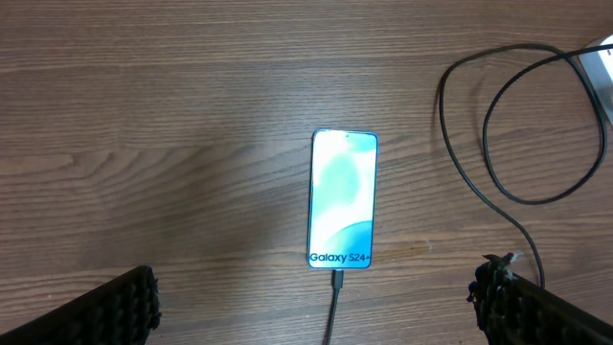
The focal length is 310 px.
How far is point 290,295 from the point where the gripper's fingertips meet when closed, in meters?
0.284

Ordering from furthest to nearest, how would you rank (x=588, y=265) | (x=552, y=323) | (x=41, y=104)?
(x=588, y=265), (x=41, y=104), (x=552, y=323)

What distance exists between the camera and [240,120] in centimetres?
34.3

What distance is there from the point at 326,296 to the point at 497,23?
0.397m

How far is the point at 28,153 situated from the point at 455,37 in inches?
19.34

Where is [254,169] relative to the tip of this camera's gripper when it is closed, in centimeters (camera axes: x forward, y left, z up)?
(25.2, 5.8, 3.8)

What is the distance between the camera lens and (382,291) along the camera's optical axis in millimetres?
375

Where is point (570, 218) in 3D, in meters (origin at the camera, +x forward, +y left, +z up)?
(0.411, -0.351, -0.060)

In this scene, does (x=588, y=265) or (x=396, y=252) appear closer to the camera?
(x=396, y=252)

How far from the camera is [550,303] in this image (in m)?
0.068

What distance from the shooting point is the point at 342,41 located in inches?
14.08

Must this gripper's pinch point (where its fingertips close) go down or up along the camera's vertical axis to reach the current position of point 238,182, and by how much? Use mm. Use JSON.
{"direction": "up", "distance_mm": 23}

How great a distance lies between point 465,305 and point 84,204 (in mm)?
458

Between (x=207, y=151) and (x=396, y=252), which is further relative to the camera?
(x=396, y=252)

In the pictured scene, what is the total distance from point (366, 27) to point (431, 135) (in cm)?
15.0

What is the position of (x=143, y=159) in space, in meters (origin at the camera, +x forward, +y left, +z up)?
(0.329, 0.174, 0.014)

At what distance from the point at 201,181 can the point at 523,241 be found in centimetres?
41.0

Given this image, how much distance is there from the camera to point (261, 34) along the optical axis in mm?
344

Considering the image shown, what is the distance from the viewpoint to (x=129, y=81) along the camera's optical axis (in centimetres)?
32.5

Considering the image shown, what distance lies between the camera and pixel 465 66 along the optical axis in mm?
382

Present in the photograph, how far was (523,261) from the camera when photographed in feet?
1.322

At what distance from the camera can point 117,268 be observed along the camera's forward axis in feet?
1.077

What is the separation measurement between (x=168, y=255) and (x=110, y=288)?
11.28 inches

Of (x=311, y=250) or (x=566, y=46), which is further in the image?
(x=566, y=46)

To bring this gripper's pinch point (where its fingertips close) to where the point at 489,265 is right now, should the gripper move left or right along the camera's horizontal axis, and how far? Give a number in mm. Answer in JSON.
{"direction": "right", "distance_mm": 52}

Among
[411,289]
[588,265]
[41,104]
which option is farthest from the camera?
[588,265]

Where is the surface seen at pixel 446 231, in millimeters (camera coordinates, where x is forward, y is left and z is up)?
(385, -173, -72)
